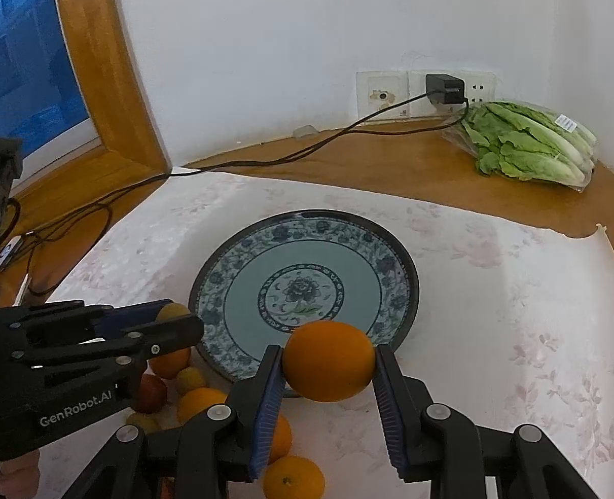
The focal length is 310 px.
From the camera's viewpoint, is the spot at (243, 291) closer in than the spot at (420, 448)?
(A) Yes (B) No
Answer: (B) No
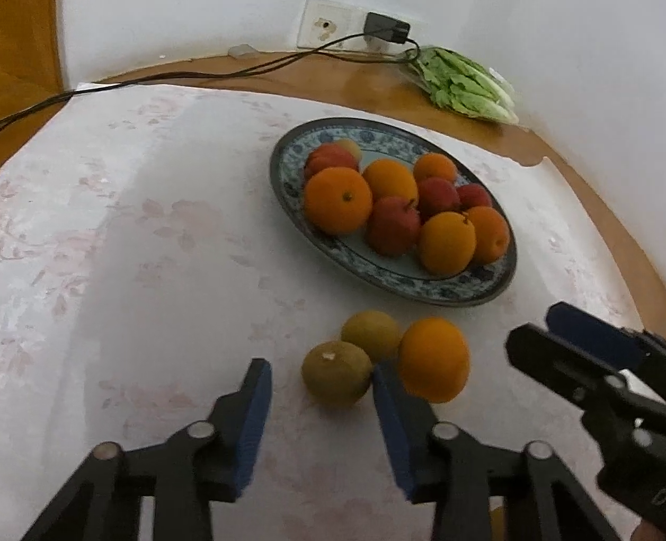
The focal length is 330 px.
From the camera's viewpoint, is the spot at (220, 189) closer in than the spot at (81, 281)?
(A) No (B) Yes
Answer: (A) No
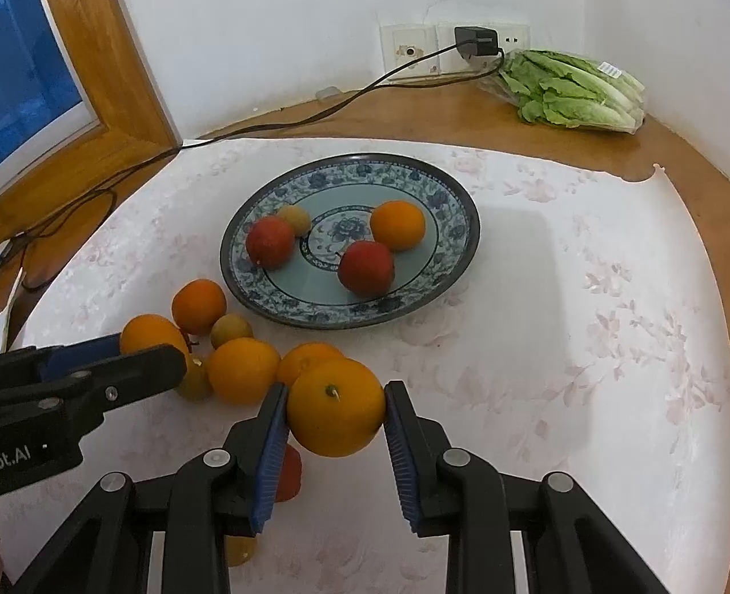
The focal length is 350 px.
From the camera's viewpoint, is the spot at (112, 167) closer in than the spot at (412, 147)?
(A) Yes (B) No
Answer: (B) No
